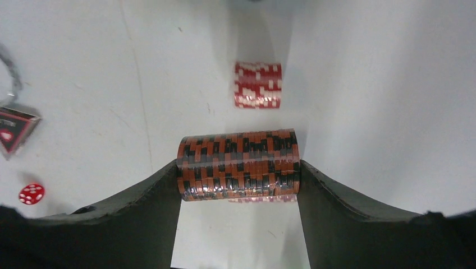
fingertip-to-triangular dealer token lateral offset (cm; use signs: + is right) ... -23.5
TCP to the triangular dealer token along tool axis (cm) ... 9.1
